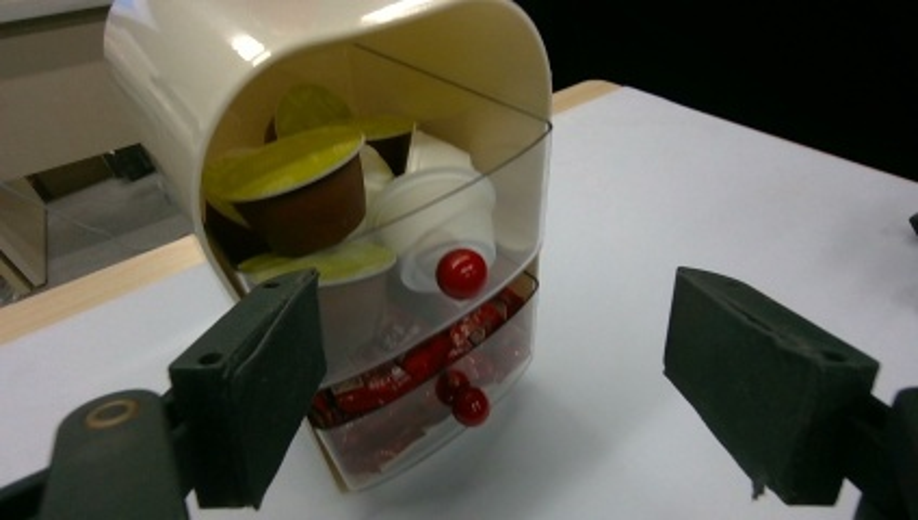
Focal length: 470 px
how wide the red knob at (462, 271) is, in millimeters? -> 16
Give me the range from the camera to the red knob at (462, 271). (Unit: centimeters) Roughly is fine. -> 15
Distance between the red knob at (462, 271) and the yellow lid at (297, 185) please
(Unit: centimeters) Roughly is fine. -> 6
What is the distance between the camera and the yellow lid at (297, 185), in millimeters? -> 142
